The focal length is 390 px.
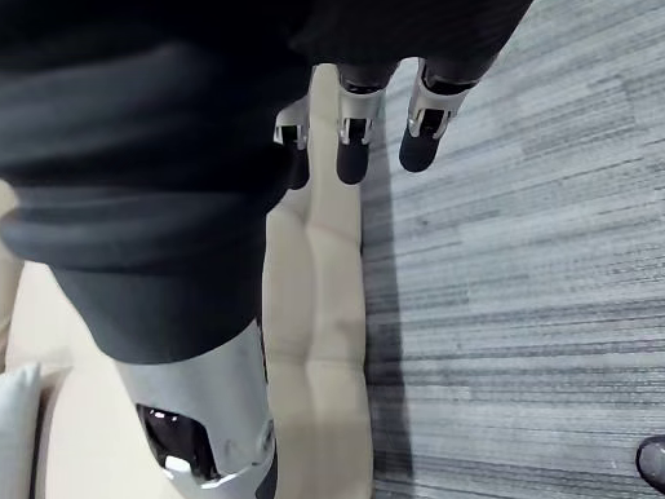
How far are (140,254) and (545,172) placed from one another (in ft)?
2.317

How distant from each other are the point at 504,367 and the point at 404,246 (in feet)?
0.826

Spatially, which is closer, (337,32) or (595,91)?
(337,32)

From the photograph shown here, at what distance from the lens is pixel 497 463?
59.2 centimetres

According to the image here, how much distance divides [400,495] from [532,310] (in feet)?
1.167

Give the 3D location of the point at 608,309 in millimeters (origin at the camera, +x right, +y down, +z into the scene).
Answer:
(374, 82, 571)

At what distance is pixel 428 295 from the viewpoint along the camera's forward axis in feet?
2.254

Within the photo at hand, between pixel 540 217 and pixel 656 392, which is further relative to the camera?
pixel 540 217

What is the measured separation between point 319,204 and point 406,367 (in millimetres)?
316

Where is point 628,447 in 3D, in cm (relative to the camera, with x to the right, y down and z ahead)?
(37.0, 25.0, 52.2)

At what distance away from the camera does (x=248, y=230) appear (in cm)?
6.2

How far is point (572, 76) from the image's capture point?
0.665 m

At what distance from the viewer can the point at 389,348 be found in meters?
0.694

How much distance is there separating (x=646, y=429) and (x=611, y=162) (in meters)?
0.362

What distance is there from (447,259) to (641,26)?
445 millimetres

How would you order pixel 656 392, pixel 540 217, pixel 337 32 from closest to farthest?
pixel 337 32, pixel 656 392, pixel 540 217

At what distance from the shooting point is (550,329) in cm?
60.0

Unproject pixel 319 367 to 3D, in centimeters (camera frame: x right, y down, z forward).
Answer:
(-2.0, 17.8, 58.4)

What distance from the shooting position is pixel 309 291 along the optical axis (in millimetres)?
600

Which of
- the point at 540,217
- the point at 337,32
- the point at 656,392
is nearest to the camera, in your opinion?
the point at 337,32

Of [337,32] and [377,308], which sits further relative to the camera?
[377,308]

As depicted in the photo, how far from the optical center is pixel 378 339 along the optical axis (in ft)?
2.322

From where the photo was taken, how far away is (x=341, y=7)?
2.27 inches
